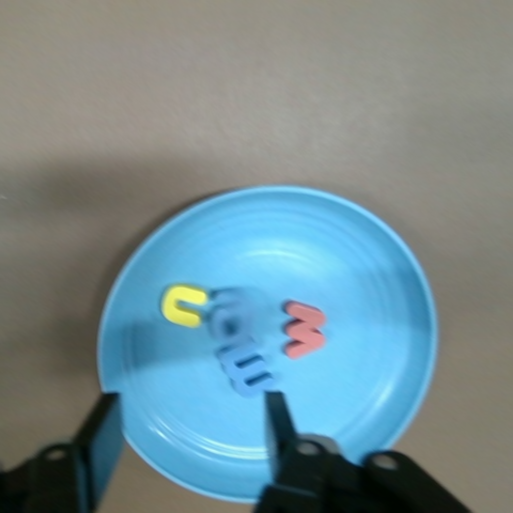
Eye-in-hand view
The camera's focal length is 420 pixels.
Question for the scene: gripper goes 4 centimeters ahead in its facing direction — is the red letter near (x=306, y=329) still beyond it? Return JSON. {"answer": true}
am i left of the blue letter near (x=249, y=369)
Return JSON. {"answer": true}
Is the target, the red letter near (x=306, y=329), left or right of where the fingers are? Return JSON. {"answer": "right"}
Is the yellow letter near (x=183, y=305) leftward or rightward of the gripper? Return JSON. {"answer": "left"}
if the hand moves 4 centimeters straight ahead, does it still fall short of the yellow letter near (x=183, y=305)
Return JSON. {"answer": true}
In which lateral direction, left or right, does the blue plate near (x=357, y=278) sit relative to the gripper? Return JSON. {"answer": "right"}
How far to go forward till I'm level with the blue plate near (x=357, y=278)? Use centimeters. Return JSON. {"answer_cm": 9}
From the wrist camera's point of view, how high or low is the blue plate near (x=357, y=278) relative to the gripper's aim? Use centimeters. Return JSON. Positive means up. {"up_cm": 4}
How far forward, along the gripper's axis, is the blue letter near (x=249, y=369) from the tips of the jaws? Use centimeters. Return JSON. {"answer_cm": 9}
